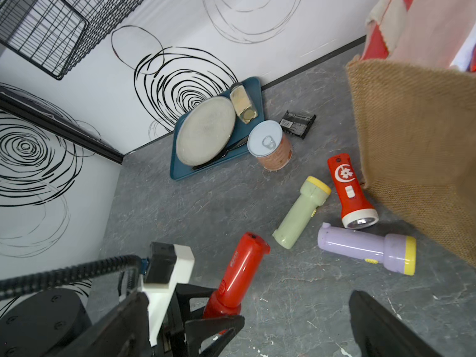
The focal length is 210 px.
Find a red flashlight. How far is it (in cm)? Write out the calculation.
Location: (223, 305)
Edges: (225, 273), (249, 286)
Span in the image = √((249 − 225)² + (286 − 273)²) = 27 px
Physical span ≈ 3.4 cm
Distance from the camera = focal length × physical span ÷ span in the image = 210 × 3.4 ÷ 27 = 26.4 cm
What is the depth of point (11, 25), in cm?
41.0
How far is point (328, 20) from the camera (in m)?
0.45
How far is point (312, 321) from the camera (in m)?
0.32
